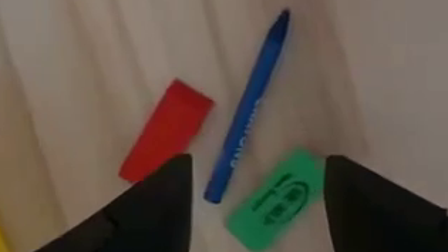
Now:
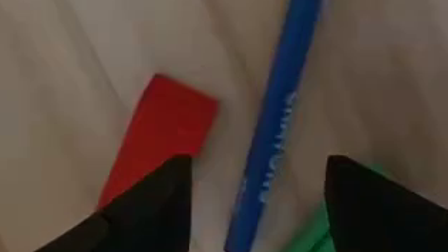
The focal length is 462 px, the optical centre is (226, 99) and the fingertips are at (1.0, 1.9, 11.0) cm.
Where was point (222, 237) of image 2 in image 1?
[204, 188]
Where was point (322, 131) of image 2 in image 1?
[274, 125]
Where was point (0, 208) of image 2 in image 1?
[57, 160]
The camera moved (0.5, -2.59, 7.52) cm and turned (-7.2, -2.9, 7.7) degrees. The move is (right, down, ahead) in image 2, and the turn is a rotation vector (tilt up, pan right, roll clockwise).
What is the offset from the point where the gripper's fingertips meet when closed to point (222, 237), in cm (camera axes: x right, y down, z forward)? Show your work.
In image 1: (204, 188)
Lens distortion: small
With the camera's turn undone = (204, 188) rotated by (7.2, 2.9, -7.7) degrees = (236, 130)
Disparity in y = 130 - 237 = -107 px
Pixels from centre = 130 - 99 = 31 px
Depth = (focal length * move down - pixels from centre * move ahead) / disparity = (462 * (-2.59) - 31 * 7.52) / (-107) = (-1196.58 - 233.12) / (-107) = -1429.7 / (-107) = 13.4 cm
Right of the camera = (x - centre x) * depth / focal length = (222 - 226) * 13.4 / 462 = -0.1 cm
Down from the camera = (y - centre y) * depth / focal length = (237 - 99) * 13.4 / 462 = 4.0 cm
Offset = (right, down, depth) - fingertips = (-0.1, 4.0, 13.4) - (1.0, 1.9, 11.0) = (-1.1, 2.1, 2.4) cm
Between the fingers? no
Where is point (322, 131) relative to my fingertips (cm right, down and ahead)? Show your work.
In image 1: (274, 125)
Lens distortion: small
With the camera's turn undone = (274, 125) rotated by (7.2, 2.9, -7.7) degrees = (297, 59)
Disparity in y = 59 - 131 = -72 px
Pixels from centre = 59 - 99 = -40 px
Depth = (focal length * move down - pixels from centre * move ahead) / disparity = (462 * (-2.59) - (-40) * 7.52) / (-72) = (-1196.58 - (-300.8)) / (-72) = -895.78 / (-72) = 12.4 cm
Right of the camera = (x - centre x) * depth / focal length = (322 - 226) * 12.4 / 462 = 2.6 cm
Down from the camera = (y - centre y) * depth / focal length = (131 - 99) * 12.4 / 462 = 0.9 cm
Offset = (right, down, depth) - fingertips = (2.6, 0.9, 12.4) - (1.0, 1.9, 11.0) = (1.6, -1.0, 1.4) cm
Between the fingers? no
